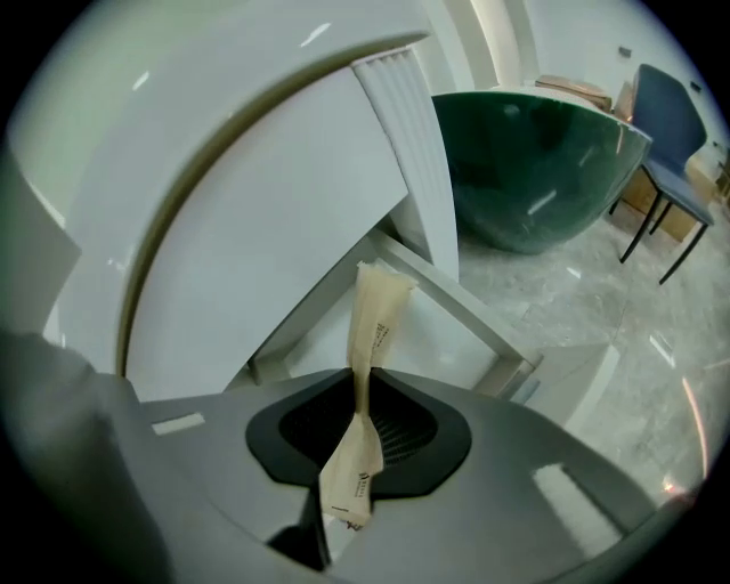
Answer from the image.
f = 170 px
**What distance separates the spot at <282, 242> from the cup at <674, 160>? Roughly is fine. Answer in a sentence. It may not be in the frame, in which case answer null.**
null

**please estimate depth for the paper packet
Roughly is fine. Tell me briefly. It may not be in the frame, in which case answer null.**
About 12cm.

